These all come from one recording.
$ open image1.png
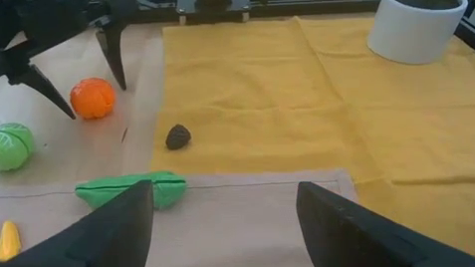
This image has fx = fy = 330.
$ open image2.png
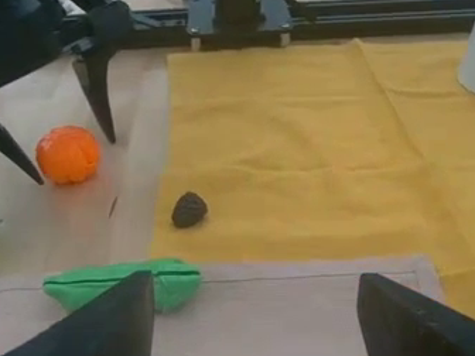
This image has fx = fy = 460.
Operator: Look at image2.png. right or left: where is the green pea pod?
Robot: left
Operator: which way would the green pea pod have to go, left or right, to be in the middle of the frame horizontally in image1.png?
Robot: right
